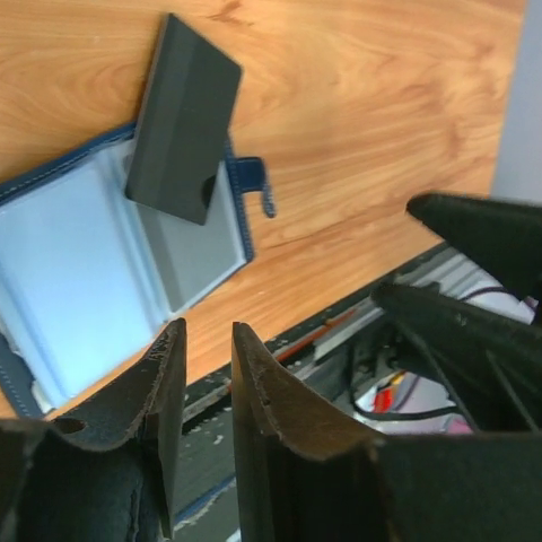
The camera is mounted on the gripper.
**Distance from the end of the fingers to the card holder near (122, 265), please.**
8.6cm

